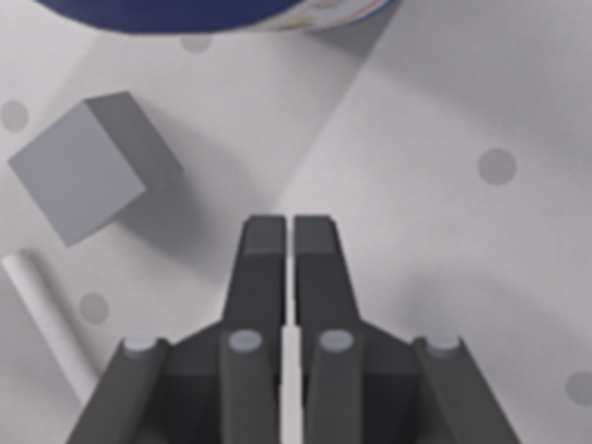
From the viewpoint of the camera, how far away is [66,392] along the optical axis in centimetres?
20.6

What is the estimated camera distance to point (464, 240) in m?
0.17

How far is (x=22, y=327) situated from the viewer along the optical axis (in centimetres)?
20.4

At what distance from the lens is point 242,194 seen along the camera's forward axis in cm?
18.3

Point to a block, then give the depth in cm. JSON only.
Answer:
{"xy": [94, 164], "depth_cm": 16.4}
